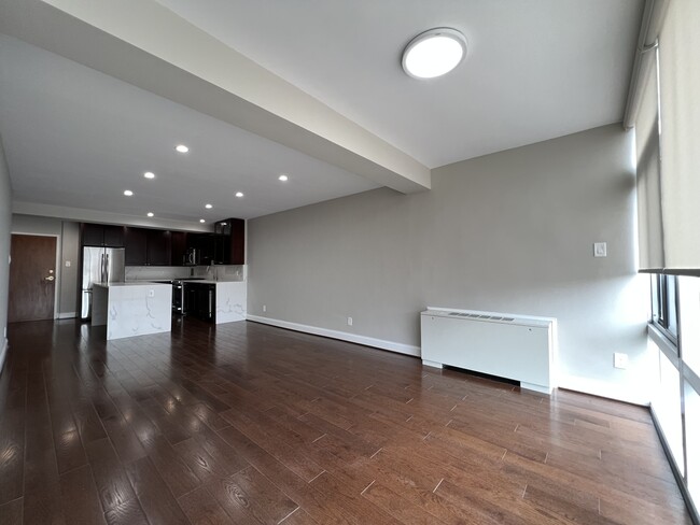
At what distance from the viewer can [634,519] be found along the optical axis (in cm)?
132

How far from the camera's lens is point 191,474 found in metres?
1.58

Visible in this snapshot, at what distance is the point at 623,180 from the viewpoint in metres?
2.47

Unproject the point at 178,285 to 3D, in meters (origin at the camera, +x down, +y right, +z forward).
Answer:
(0.60, -4.42, 7.36)

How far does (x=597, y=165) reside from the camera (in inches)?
101

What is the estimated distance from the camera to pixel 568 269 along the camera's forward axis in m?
2.70

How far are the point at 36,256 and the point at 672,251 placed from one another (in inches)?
384

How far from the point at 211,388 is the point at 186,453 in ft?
3.35

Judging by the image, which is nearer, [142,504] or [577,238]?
[142,504]

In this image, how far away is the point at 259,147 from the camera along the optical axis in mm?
2873

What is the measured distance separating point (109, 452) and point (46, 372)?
7.34ft

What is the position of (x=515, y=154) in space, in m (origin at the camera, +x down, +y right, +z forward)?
(-1.13, 1.73, 3.00)

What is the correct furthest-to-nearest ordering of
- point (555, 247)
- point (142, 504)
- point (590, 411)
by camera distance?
point (555, 247) → point (590, 411) → point (142, 504)

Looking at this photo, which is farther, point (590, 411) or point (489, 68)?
point (590, 411)

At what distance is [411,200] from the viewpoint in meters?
3.82

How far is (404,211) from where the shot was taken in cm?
390

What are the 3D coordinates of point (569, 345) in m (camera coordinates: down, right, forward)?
(0.79, 2.07, 2.70)

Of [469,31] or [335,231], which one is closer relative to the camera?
[469,31]

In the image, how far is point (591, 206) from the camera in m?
2.60

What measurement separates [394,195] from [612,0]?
8.97ft

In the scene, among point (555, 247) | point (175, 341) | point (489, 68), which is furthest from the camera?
point (175, 341)

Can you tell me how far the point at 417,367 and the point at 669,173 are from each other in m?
2.69

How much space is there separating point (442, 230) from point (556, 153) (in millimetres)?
1330
